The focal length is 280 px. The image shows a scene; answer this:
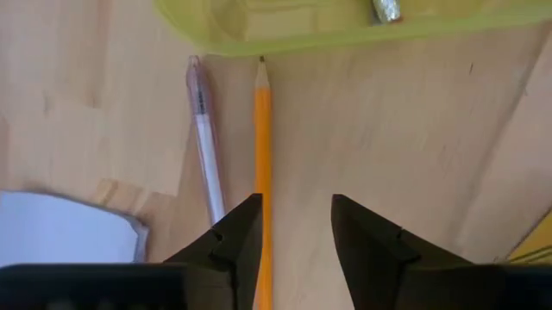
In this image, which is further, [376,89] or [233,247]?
[376,89]

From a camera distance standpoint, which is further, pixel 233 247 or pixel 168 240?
pixel 168 240

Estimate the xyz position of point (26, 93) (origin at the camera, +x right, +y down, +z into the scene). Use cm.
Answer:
(-12.0, -3.1, 13.4)

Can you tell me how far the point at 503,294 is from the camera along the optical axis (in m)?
0.037

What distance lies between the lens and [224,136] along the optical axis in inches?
5.13

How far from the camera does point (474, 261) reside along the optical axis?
132 mm

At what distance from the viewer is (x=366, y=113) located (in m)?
0.123

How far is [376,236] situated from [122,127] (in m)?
0.122

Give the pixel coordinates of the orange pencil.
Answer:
[262, 147]

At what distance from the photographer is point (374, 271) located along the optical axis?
7.1 cm

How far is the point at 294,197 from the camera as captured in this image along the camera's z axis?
0.436 feet

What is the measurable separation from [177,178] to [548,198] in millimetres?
171

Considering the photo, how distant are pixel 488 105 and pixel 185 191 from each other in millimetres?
142

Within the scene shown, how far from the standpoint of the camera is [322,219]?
0.133 meters

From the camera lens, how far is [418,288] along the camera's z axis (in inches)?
2.13

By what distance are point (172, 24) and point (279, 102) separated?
58mm

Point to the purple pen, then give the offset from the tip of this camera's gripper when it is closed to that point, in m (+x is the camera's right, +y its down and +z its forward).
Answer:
(204, 147), offset (-0.043, -0.023, 0.021)

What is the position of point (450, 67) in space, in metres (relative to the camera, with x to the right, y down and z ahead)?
(0.074, -0.037, 0.116)

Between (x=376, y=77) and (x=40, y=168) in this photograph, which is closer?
(x=376, y=77)
